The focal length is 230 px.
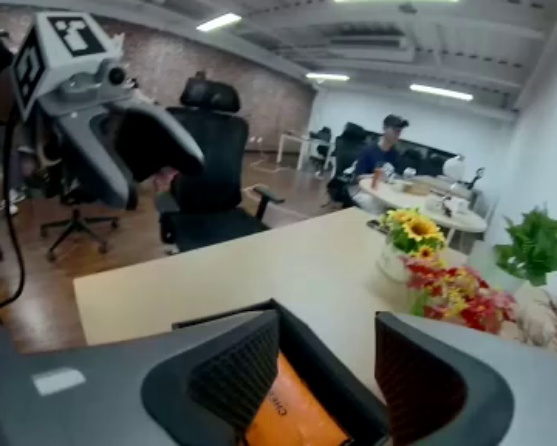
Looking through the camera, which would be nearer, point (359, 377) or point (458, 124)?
point (359, 377)

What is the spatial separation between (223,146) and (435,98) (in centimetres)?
471.1

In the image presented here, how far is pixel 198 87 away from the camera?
3.907 feet

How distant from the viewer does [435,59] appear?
2.80 m

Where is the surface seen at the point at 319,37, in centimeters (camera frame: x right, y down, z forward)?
(63.7, -351.0, 360.5)

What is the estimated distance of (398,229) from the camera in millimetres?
515

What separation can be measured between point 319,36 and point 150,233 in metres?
4.30

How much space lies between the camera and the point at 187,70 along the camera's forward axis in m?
4.02

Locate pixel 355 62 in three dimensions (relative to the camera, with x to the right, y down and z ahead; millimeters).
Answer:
(1488, -3365, 4028)

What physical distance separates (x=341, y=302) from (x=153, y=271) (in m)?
0.38

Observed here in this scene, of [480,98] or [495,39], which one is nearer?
[495,39]

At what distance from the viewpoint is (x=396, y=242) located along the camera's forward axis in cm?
51.3

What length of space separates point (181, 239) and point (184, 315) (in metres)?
0.82

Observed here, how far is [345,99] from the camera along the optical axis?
16.063ft

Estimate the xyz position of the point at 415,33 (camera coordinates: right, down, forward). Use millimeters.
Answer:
(1987, -2936, 2492)

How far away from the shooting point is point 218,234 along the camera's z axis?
1231 millimetres

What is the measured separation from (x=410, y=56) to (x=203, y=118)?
3.67 meters

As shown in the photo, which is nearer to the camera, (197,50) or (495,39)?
(495,39)

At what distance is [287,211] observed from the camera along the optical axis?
2.88m

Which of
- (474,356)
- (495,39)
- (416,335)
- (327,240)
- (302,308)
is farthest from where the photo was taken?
(495,39)

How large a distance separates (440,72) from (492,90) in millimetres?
1331

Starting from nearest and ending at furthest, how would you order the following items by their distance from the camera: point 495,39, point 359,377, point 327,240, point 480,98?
point 359,377 < point 327,240 < point 495,39 < point 480,98

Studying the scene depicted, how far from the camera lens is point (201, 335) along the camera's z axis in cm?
7.6
